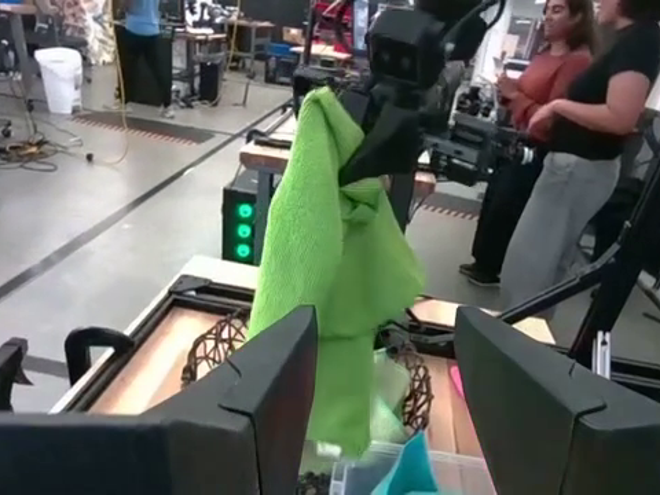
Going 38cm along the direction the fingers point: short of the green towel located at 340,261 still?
Nope.

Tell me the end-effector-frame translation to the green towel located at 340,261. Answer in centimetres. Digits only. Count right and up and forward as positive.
-1.9, -7.2, 22.9

